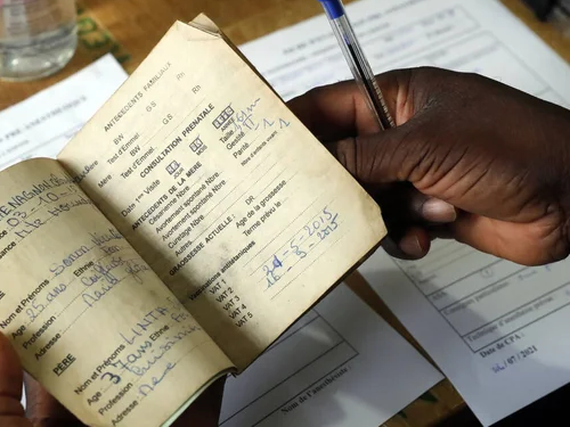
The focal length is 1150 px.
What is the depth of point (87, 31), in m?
0.78
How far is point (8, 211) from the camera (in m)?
0.53
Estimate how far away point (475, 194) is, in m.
0.58
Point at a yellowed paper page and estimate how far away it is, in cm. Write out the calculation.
Pixel: (222, 189)
Opposite edges: (133, 76), (311, 302)
Apparent span = √((311 − 133)² + (302 − 76)²) = 288 px
Actual span ≈ 13.5 cm
Distance from the camera = focal length × actual span ÷ apparent span = 1150 × 13.5 ÷ 288 = 53.9 cm
